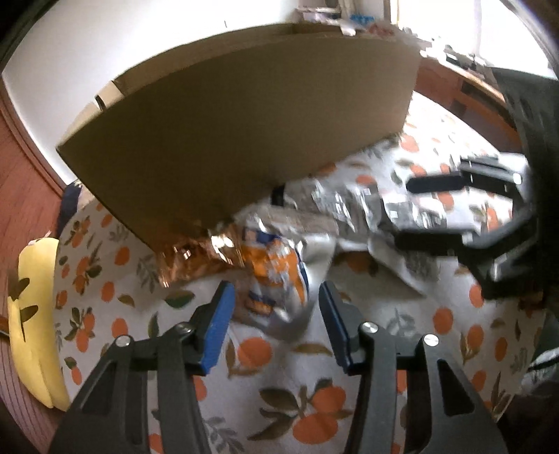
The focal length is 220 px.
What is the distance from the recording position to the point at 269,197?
17.9 centimetres

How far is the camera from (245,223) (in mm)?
151

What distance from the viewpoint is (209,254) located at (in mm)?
142

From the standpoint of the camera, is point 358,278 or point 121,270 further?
point 121,270

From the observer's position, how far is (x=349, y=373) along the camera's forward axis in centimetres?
6.1

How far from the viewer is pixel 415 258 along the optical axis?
0.12 m

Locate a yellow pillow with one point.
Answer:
(31,314)

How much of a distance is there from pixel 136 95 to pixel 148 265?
0.14m

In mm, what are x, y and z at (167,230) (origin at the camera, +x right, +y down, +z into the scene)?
(-81, -1, 143)

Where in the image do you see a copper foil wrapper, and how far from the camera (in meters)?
[189, 258], 0.140 meters

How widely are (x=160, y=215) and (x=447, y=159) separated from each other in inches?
11.95

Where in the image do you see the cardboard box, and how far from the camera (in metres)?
(245, 122), 0.114 metres

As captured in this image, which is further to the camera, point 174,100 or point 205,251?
point 205,251

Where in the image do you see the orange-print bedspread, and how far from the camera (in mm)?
(314, 402), 96 mm

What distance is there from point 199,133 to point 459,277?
208mm

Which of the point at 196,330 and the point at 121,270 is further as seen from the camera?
the point at 121,270

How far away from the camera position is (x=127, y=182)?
0.319ft

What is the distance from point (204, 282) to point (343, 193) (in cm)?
12.1

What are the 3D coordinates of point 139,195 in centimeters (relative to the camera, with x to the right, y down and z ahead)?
(-8.2, -2.2, 10.8)

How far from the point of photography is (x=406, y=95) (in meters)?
0.17

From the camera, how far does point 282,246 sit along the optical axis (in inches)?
5.18
